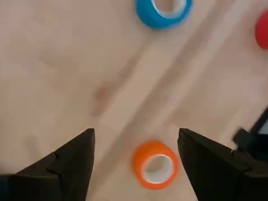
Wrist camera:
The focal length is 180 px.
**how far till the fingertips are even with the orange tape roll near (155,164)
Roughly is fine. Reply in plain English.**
About 11 cm.

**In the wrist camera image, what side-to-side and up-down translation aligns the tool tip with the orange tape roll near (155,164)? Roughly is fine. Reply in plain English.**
Jog 4 cm right and 11 cm down.

